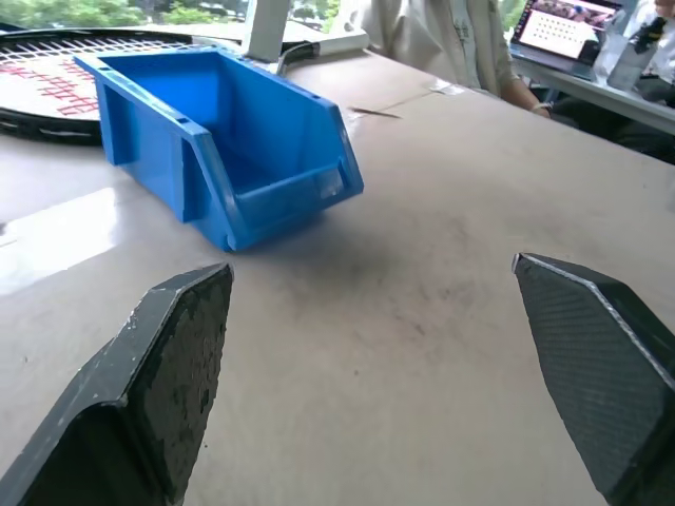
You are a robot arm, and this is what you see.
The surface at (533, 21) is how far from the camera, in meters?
It's roughly 1.366 m from the lens.
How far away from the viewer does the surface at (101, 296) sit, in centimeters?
That's 19.6 cm.
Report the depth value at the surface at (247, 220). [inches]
8.7 in, roughly.
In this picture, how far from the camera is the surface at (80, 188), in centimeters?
It's about 25.8 cm away.
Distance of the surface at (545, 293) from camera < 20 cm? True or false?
True.
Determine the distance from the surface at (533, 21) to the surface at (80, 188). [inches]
Around 61.0 in.
